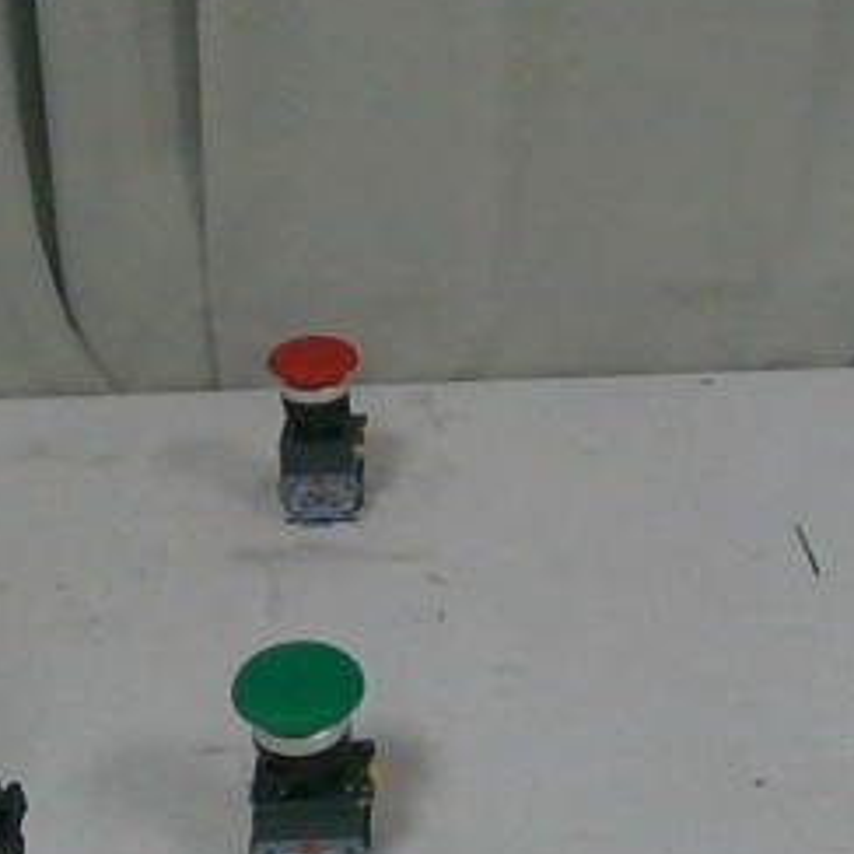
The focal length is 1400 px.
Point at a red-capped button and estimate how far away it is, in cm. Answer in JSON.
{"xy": [306, 365], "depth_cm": 57.8}
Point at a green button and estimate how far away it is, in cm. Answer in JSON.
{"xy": [299, 691], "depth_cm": 39.5}
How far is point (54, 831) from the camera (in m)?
0.457
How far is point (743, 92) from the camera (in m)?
0.618
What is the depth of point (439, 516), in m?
0.613
